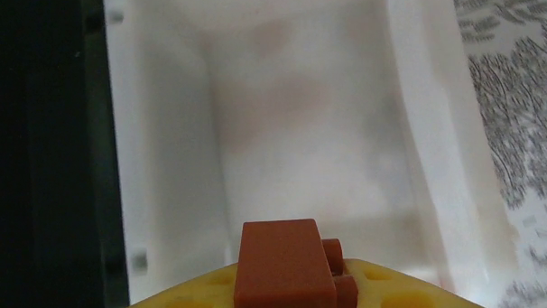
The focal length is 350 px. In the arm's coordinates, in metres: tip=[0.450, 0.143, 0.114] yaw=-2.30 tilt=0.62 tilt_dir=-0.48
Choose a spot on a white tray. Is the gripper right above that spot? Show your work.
White tray: pixel (292, 82)
Going straight down, the gripper lands at: (295, 279)
Error right in the picture: about -0.015 m
Error up in the picture: about 0.086 m
Picture right, in the arm's axes = (cos(yaw), sin(yaw)) = (cos(-2.30), sin(-2.30)) = (-0.666, -0.746)
Picture up, in the arm's axes = (-sin(yaw), cos(yaw)) = (0.746, -0.666)
Move = error right * picture right + error up * picture up = -0.015 * (-0.666, -0.746) + 0.086 * (0.746, -0.666) = (0.074, -0.046) m
New position = tip + move = (0.450, 0.143) + (0.074, -0.046) = (0.524, 0.097) m
Length of the move = sqrt(0.074^2 + (-0.046)^2) = 0.087 m
Lined up (within 0.02 m)? 0.087 >= 0.02, so no
